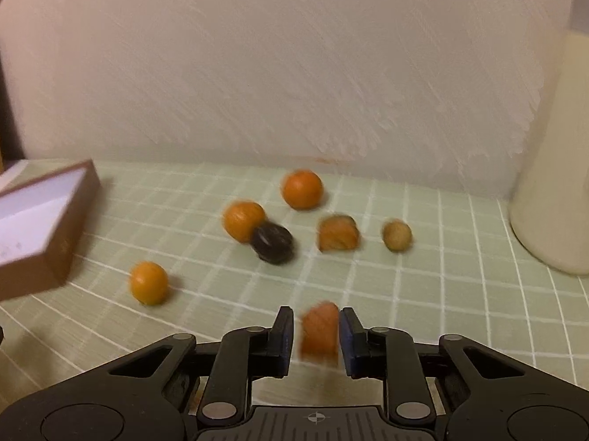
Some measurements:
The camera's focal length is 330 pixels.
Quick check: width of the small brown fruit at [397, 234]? About 0.03 m.
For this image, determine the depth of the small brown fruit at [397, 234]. It's 0.28 m away.
